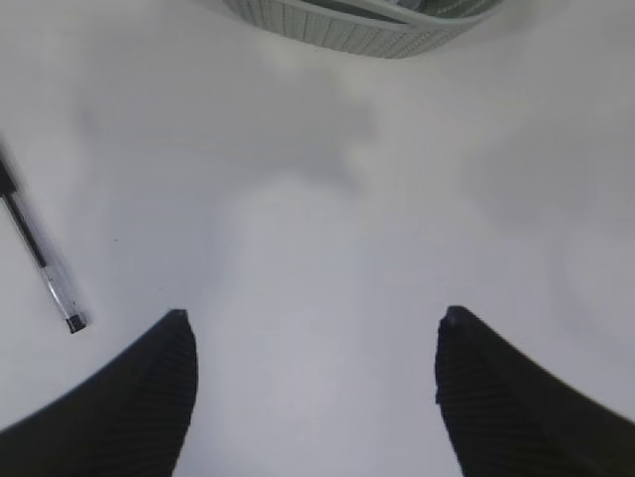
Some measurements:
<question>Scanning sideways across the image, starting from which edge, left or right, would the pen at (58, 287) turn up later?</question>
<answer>right</answer>
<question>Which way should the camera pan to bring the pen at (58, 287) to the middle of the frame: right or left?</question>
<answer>left</answer>
